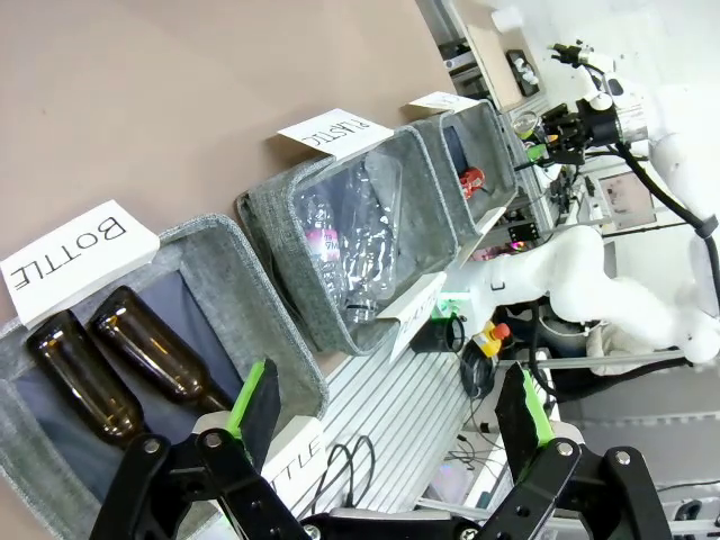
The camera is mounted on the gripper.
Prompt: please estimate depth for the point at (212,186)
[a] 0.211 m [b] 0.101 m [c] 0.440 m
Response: [c]

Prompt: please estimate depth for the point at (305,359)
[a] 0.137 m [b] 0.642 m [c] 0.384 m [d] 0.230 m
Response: [c]

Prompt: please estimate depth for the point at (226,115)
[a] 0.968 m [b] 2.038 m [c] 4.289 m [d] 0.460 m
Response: [d]

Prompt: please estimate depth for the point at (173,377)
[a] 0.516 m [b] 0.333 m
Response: [b]

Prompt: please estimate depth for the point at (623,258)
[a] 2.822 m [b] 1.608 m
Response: [a]

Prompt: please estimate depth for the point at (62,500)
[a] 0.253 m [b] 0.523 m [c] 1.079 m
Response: [a]

